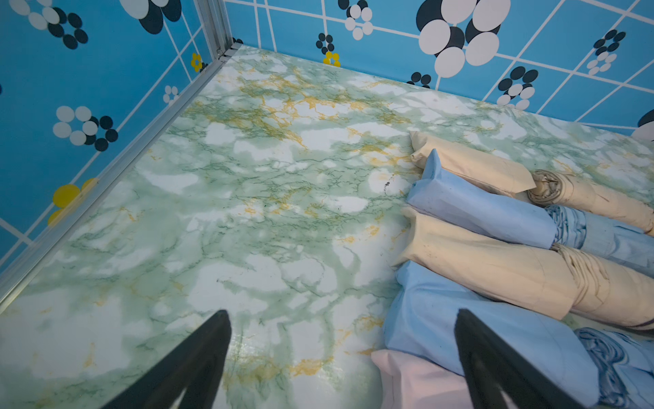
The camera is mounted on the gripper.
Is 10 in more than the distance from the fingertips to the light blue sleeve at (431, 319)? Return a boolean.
true
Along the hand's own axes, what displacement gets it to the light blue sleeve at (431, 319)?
right 3.2 in, down 3.6 in, forward 2.6 in
